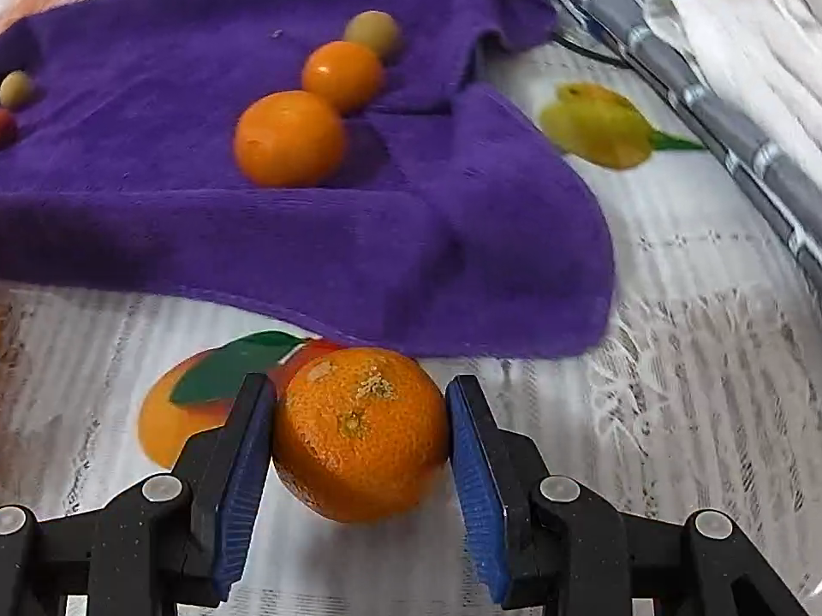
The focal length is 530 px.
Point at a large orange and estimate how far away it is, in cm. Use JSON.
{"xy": [361, 427], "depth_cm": 9.6}
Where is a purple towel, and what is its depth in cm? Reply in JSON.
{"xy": [452, 238], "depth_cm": 13.2}
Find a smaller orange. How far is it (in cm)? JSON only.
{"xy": [342, 72], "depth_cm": 20.2}
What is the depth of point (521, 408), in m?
0.131
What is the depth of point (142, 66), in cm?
27.9
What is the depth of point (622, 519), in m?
0.067
